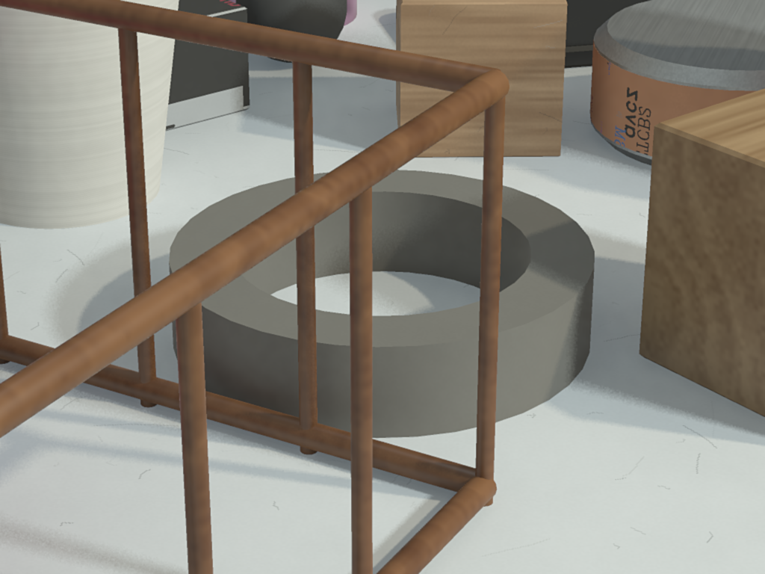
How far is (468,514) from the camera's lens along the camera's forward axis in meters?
0.412

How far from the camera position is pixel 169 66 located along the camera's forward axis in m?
0.565

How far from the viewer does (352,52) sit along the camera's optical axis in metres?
0.395

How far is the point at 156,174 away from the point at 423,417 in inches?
6.37

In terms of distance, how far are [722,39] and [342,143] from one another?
12.5 cm

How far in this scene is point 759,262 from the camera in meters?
0.447

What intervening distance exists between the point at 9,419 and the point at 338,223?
270 millimetres

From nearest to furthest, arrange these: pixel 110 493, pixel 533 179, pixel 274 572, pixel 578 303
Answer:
pixel 274 572
pixel 110 493
pixel 578 303
pixel 533 179

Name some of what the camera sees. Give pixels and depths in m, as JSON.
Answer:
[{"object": "cube", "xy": [494, 43], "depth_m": 0.595}]

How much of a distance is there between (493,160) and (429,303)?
5.17 inches

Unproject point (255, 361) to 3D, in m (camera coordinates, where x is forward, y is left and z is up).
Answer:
(0.453, 0.030, -0.017)

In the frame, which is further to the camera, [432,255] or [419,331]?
[432,255]

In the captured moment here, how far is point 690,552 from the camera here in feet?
1.339

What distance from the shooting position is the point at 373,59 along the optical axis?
1.290 ft

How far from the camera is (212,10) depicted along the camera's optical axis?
0.631 meters

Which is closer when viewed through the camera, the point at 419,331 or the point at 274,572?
the point at 274,572

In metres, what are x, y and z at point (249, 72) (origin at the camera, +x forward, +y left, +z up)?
(0.684, 0.047, 0.076)

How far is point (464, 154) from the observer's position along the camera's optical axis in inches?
24.02
